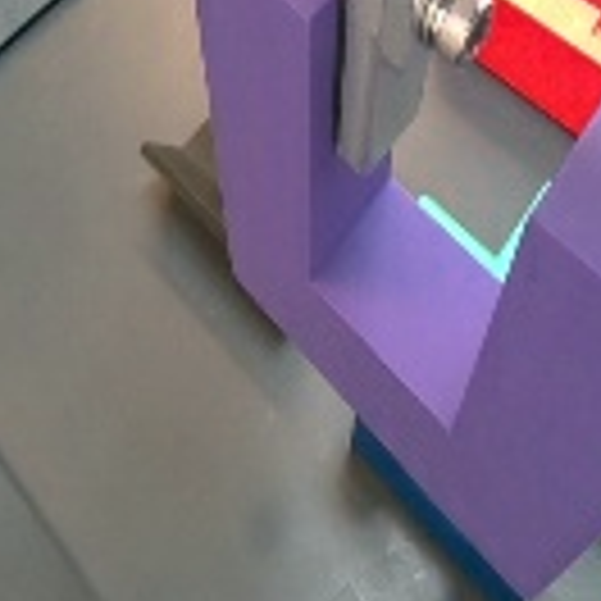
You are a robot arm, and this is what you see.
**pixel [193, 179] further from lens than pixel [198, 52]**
Nope

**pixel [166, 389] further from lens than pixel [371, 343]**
Yep

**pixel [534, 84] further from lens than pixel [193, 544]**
Yep

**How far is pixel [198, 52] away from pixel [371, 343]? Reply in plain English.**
Somewhere around 14.4 inches.

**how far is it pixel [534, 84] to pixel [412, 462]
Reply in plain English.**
approx 13.1 inches

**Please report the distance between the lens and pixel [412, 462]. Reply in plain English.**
Approximately 7.4 inches.

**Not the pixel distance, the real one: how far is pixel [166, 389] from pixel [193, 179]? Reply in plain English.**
~3.8 inches

